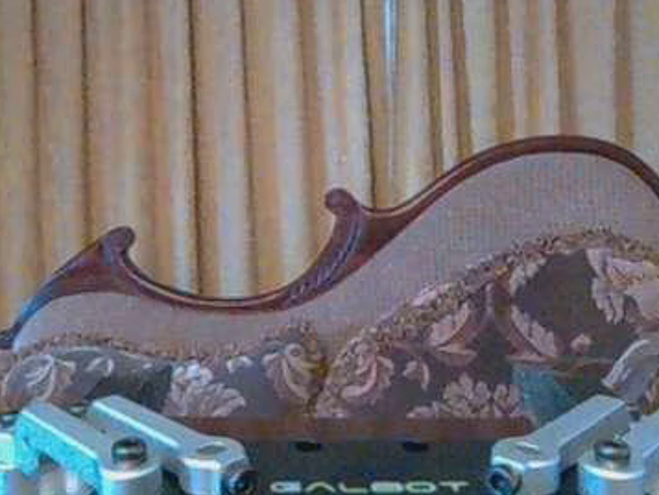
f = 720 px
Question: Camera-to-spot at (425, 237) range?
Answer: That's 1.74 meters.

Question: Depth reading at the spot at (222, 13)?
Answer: That's 2.26 meters.

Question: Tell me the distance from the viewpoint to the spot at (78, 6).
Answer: Roughly 2.30 meters from the viewpoint.

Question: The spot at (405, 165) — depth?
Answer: Close to 2.25 meters.

